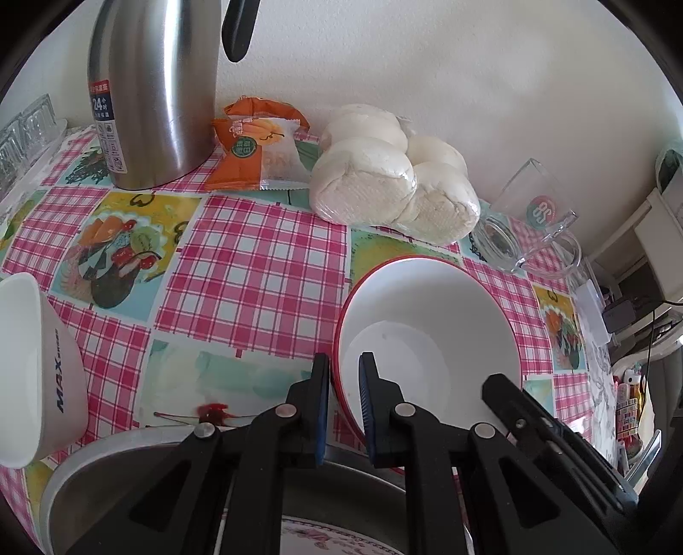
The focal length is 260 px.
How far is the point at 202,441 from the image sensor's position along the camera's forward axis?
60 millimetres

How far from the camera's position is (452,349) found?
16.1cm

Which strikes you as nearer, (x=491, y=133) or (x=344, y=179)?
(x=344, y=179)

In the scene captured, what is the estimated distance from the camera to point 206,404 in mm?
125

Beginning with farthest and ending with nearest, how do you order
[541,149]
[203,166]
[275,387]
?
[541,149]
[203,166]
[275,387]

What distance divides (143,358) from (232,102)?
319 mm

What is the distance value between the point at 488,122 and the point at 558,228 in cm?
18.7

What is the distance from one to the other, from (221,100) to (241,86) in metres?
0.034

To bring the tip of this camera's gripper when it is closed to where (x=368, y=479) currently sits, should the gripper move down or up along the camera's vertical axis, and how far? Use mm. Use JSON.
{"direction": "down", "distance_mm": 42}

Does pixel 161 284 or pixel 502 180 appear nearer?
pixel 161 284

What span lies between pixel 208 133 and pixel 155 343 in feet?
0.652

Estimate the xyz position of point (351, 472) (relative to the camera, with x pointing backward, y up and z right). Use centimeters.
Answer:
(-8.8, -7.3, 0.4)

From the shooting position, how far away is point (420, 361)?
0.165m

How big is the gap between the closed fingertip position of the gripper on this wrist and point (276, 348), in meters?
0.044

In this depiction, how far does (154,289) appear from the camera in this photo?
145mm

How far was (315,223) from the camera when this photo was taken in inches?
8.08

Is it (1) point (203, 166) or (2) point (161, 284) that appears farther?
(1) point (203, 166)

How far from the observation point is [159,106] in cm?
12.6

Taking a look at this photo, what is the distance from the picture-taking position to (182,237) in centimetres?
16.9

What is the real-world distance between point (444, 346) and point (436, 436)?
0.109 meters

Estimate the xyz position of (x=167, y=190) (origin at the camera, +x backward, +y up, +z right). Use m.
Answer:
(-0.186, 0.093, -0.157)

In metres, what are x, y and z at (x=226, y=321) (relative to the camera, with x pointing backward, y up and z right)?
(-0.151, -0.017, -0.070)

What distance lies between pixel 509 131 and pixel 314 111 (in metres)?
0.273

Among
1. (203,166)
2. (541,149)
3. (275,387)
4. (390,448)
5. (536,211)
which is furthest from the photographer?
(541,149)

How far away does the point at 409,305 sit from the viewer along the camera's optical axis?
15.9cm

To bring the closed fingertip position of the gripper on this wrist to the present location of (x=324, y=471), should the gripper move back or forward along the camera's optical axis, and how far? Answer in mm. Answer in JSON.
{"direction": "back", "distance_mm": 43}

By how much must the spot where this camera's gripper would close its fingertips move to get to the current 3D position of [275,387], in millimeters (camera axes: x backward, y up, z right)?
(-12, -20, -37)
